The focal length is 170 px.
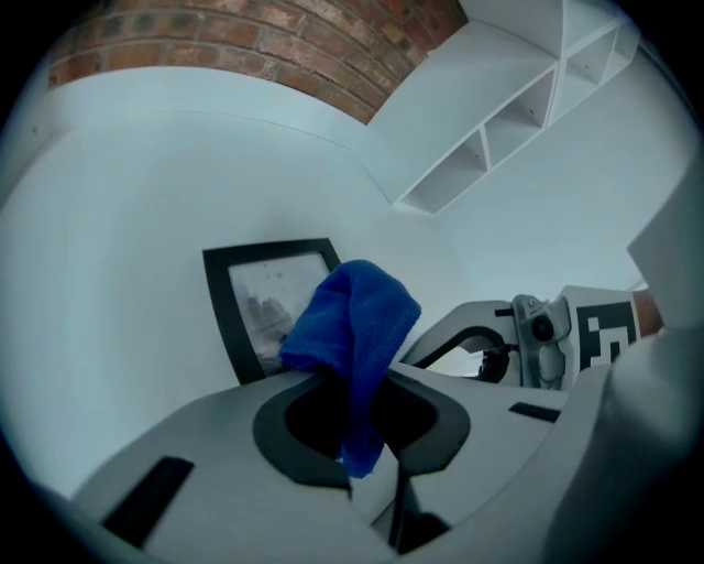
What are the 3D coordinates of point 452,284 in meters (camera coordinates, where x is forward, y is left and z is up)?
(0.360, -0.238, -0.008)

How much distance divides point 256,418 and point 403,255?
0.907 ft

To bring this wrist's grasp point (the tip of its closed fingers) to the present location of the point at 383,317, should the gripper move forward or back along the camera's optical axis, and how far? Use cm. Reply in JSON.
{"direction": "back", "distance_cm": 2.7}

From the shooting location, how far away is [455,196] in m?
0.462

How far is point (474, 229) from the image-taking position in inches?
18.01

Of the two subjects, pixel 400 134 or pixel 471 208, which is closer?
pixel 400 134

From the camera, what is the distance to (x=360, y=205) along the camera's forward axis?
268 millimetres

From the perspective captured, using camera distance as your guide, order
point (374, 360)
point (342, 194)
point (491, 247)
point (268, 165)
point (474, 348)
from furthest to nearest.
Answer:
point (491, 247) > point (342, 194) > point (268, 165) > point (474, 348) > point (374, 360)

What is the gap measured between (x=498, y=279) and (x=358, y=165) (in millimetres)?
538

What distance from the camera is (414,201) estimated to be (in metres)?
0.446

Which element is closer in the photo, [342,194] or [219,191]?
[219,191]

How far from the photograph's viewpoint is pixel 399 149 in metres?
0.305

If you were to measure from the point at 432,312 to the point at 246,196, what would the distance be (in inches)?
11.63

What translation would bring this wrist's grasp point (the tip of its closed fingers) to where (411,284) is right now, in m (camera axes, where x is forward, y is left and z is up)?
(0.139, -0.084, 0.048)

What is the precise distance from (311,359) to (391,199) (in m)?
0.369

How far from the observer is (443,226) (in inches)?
20.49

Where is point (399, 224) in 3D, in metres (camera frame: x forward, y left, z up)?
(0.328, -0.098, 0.119)

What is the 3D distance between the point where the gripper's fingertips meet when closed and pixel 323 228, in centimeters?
14.6

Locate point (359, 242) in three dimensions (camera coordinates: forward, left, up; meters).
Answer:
(0.216, -0.009, 0.051)

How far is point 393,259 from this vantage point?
248 mm

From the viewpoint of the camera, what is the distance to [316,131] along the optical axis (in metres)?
0.307

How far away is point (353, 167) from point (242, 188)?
27.7cm

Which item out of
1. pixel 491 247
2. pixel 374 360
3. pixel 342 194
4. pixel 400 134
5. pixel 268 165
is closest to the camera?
pixel 374 360

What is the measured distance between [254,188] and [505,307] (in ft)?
0.875

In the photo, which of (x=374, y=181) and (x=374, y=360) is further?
(x=374, y=181)

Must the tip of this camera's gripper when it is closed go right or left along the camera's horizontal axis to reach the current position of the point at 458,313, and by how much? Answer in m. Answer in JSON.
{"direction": "right", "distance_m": 0.074}

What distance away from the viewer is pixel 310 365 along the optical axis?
0.266ft
